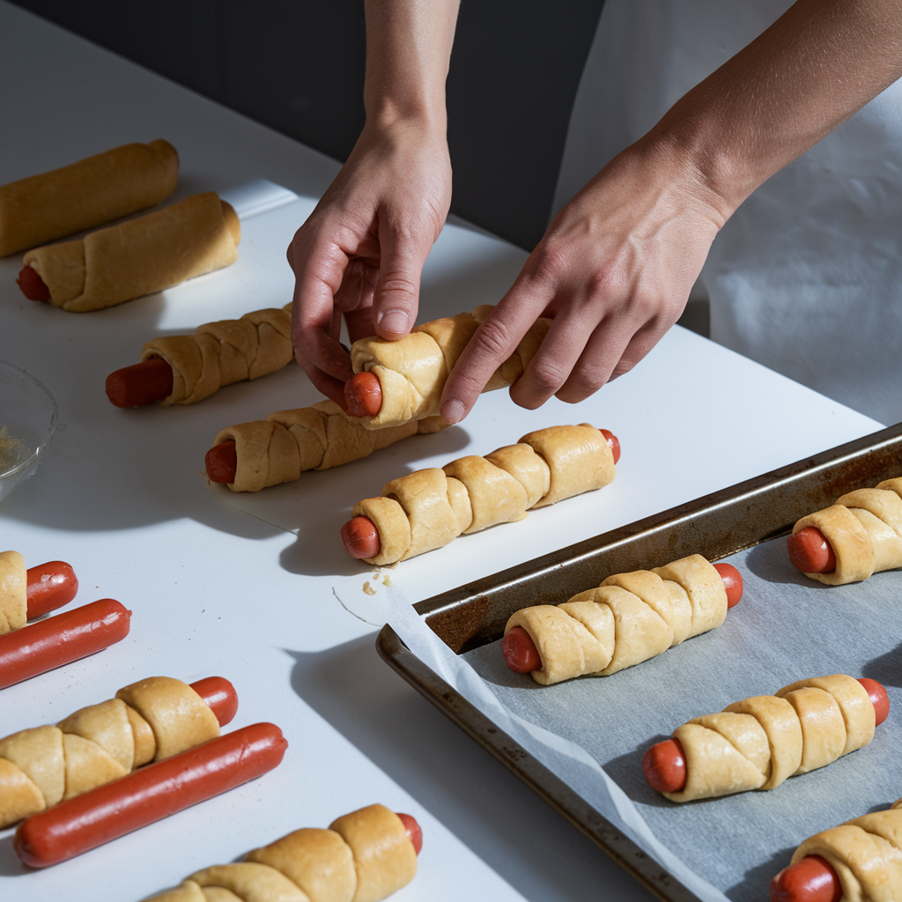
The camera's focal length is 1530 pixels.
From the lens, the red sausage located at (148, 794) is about 586 mm away.
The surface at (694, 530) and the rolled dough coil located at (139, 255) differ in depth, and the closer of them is the surface at (694, 530).
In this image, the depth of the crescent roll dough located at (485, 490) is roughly 739 mm.
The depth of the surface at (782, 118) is 704 mm.
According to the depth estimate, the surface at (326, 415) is 783 mm from the camera.
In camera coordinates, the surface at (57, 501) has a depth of 751 mm.
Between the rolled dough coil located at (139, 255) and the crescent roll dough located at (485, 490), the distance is 291 mm.
